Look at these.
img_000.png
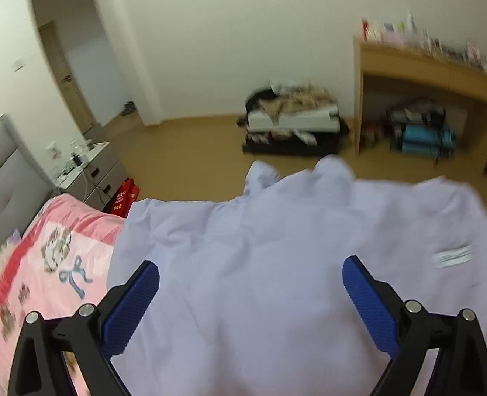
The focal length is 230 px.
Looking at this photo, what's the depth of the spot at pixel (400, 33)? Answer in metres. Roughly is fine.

Around 0.9 meters.

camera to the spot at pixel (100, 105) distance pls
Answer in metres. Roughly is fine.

Around 2.7 meters.

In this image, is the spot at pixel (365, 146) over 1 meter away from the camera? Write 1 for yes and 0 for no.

1

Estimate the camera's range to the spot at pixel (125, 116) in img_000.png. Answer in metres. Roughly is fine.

Around 3.0 meters.

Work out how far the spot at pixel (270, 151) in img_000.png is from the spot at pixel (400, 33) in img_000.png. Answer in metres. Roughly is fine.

Around 1.2 meters.

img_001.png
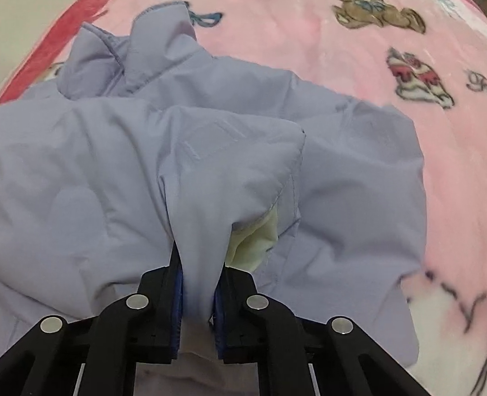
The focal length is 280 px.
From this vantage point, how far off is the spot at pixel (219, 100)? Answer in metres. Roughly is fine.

Around 0.2 meters.

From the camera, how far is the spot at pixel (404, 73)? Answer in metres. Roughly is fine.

Around 0.3 meters.

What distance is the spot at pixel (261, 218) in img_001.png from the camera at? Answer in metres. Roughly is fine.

Around 0.1 meters.

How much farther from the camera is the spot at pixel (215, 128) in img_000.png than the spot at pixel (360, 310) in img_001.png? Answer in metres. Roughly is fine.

1.8 meters.

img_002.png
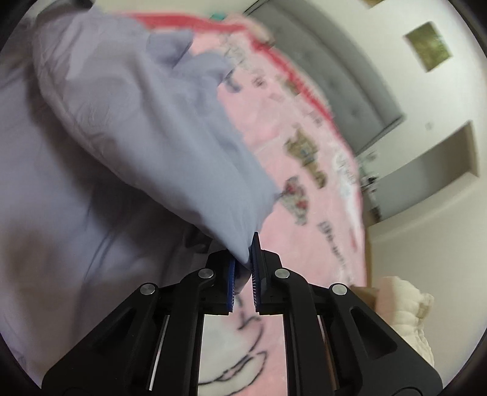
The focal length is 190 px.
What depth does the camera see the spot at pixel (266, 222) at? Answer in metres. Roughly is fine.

Around 0.3 meters.

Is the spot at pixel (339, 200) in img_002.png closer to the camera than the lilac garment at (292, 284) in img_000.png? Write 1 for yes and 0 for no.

0

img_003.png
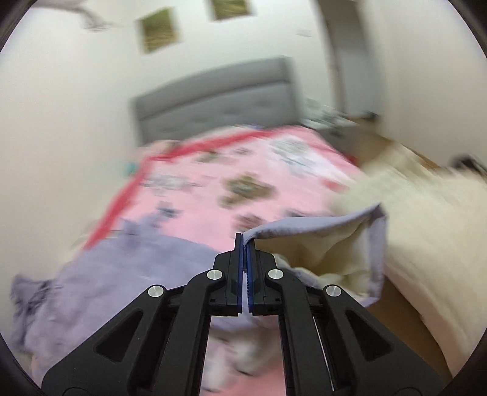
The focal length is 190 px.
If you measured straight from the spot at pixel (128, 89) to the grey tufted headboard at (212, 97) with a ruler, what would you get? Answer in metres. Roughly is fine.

Around 0.9 meters.

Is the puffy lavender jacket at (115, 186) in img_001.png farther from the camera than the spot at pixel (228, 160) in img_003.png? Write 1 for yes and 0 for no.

0

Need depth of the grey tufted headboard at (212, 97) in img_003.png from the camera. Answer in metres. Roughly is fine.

Around 1.4 meters.

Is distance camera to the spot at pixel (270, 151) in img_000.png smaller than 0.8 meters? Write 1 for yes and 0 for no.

0

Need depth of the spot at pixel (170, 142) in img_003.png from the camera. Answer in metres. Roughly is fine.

Around 1.4 meters.

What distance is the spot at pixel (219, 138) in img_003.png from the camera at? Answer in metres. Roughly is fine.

Around 1.3 meters.

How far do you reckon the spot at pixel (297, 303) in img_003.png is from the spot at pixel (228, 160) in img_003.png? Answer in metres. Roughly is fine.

Around 0.9 meters.

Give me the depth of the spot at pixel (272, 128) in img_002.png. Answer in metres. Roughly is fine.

Around 0.4 meters.

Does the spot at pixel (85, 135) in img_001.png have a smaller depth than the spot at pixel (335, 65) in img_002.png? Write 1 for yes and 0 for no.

1

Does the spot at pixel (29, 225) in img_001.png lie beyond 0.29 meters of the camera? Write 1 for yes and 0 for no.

0

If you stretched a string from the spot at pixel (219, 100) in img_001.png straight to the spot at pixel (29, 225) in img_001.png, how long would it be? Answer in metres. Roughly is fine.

Around 0.2 meters.

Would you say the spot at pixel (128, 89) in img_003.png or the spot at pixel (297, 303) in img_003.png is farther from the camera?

The spot at pixel (128, 89) in img_003.png.

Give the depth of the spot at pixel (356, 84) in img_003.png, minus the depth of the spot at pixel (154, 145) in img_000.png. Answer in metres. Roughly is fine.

0.5 meters.

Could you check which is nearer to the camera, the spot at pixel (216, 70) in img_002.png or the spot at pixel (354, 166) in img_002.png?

The spot at pixel (216, 70) in img_002.png.

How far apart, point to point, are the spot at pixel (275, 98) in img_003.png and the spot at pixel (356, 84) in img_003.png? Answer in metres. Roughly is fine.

Around 2.5 meters.

